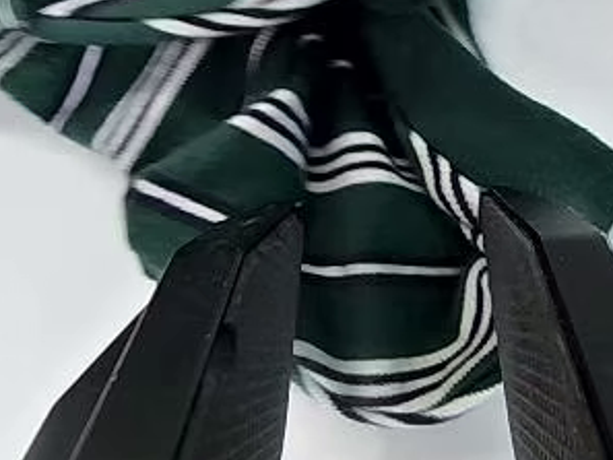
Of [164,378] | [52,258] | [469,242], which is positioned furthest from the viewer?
[52,258]

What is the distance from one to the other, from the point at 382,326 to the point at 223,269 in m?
0.05

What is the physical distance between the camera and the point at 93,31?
0.415ft

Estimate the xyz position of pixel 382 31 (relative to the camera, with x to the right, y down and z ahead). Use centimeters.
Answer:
(1.5, -3.8, 11.6)

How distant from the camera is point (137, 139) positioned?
0.448 ft

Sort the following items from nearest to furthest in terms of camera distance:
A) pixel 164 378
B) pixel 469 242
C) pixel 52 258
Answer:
pixel 164 378 < pixel 469 242 < pixel 52 258

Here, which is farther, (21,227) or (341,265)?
(21,227)

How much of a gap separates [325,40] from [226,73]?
2.2cm

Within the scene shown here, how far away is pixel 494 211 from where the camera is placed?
8.4 cm

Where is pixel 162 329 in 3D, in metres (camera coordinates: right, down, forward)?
(-0.015, 0.010, 0.065)

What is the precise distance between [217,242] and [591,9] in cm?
10.7

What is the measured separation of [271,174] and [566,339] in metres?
0.06

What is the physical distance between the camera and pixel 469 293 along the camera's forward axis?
0.359 feet

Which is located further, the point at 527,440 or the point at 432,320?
the point at 432,320

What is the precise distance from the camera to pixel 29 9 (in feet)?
0.42

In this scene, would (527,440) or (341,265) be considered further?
(341,265)

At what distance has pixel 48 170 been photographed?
0.530ft

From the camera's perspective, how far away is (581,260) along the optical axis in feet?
0.22

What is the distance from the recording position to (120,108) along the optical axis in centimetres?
13.6

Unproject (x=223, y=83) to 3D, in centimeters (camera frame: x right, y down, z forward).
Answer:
(-1.7, -3.1, 12.9)

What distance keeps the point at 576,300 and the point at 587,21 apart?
96 millimetres

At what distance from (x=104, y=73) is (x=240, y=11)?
3.9 centimetres

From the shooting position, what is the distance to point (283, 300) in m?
0.09
